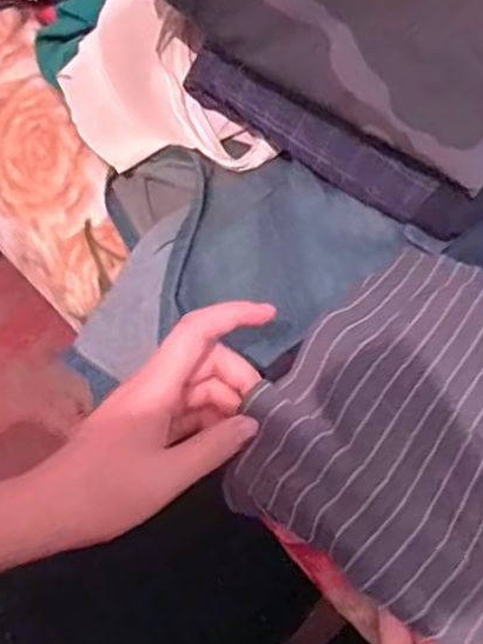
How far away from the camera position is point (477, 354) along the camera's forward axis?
448 millimetres

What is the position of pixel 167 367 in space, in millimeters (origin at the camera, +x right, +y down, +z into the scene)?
(-35, 23, 361)

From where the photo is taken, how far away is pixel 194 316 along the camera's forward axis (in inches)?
14.73

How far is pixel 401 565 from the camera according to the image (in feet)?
1.141

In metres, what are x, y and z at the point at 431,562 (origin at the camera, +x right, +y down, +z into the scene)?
(0.095, 0.119, 0.351)

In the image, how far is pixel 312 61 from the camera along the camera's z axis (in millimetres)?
476

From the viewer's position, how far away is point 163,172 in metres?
0.584

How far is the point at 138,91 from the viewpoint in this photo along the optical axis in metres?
0.568

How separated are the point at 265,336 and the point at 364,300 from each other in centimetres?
7.3

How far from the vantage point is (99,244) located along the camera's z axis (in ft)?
1.963

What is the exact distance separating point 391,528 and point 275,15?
324 millimetres

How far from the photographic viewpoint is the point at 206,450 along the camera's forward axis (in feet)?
1.215

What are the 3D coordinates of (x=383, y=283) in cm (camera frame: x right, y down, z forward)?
(9.9, -2.6, 49.5)

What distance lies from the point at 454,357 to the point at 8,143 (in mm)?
429

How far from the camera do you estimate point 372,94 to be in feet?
1.574
